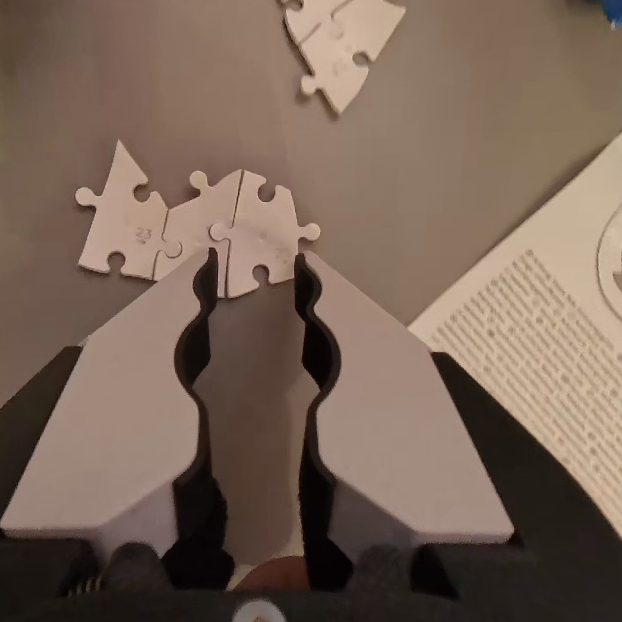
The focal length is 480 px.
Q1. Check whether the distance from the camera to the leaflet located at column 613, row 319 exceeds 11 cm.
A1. Yep

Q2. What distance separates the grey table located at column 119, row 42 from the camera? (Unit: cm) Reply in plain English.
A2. Close to 14.6 cm.

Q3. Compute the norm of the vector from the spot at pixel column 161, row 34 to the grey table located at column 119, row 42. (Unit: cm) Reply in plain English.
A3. It comes to 1.4 cm.

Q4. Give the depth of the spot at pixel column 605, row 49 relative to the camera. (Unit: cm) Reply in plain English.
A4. 17.9 cm from the camera.

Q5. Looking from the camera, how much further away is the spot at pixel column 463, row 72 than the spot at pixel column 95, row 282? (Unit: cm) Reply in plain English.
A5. Around 2.3 cm, I think.

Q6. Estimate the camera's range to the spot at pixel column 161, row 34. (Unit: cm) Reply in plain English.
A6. 14.9 cm from the camera.

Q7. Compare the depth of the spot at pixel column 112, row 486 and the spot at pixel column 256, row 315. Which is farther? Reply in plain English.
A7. It's the spot at pixel column 256, row 315.

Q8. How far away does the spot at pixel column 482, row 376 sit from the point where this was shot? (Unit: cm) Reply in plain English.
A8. I'd say 17.3 cm.

